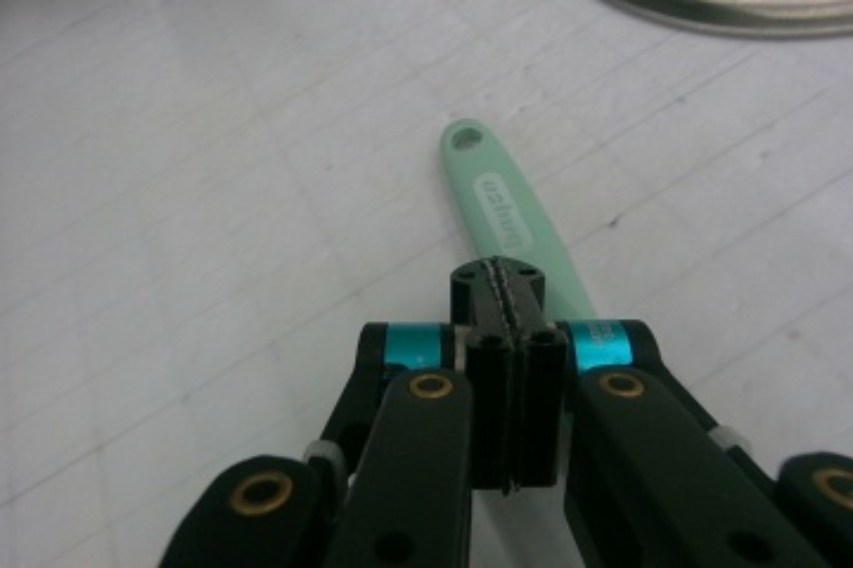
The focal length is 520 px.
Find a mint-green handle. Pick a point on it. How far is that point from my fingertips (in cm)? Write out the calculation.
Where the fingertips would meet: pixel (480, 313), depth ≈ 11.2 cm
Mint-green handle: pixel (503, 214), depth ≈ 11.5 cm
Forward = object depth − fingertip depth = 11.5 − 11.2 = 0.3 cm
Right of the fingertips ≈ 0.5 cm
Down from the fingertips ≈ -2.2 cm
Straight-line distance = √(forward² + right² + down²) = √(0.3² + 0.5² + (-2.2)²) = 2.3 cm
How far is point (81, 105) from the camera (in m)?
0.19
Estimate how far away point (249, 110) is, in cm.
16.2
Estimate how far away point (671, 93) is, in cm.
12.7
